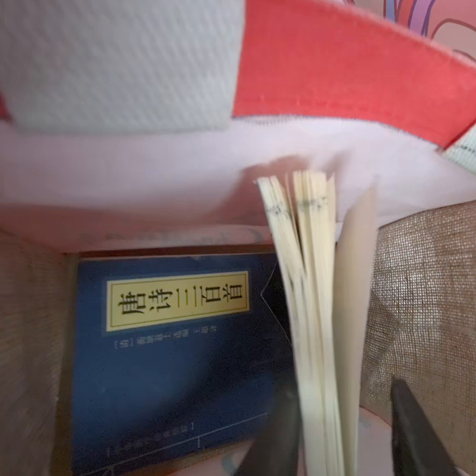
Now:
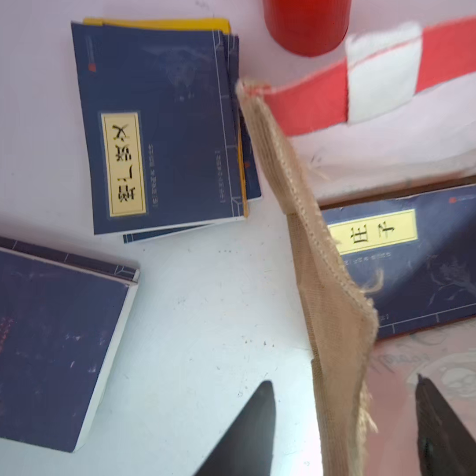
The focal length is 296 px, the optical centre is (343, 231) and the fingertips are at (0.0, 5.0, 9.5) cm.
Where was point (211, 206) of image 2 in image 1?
out of view
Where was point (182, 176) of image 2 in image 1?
out of view
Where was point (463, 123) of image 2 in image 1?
[328, 185]
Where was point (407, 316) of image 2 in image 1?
[217, 424]
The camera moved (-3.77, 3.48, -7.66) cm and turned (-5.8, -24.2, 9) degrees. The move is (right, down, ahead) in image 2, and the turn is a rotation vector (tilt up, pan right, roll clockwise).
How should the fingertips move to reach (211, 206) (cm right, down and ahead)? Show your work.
In image 1: out of view, so can't triangulate
Estimated depth ≈ 28.6 cm
Right of the camera ≈ -12.8 cm
Down from the camera ≈ -2.2 cm
From the fingertips = (right, down, depth) − fingertips = (-12.8, -2.2, 28.6) − (0.0, 5.0, 9.5) = (-12.8, -7.2, 19.1) cm
Would the fingertips close on that exact spot? no
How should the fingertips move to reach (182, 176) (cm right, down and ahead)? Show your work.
In image 1: out of view, so can't triangulate
Estimated depth ≈ 28.5 cm
Right of the camera ≈ -15.5 cm
Down from the camera ≈ -5.0 cm
From the fingertips = (right, down, depth) − fingertips = (-15.5, -5.0, 28.5) − (0.0, 5.0, 9.5) = (-15.5, -10.0, 19.0) cm
Would the fingertips close on that exact spot? no
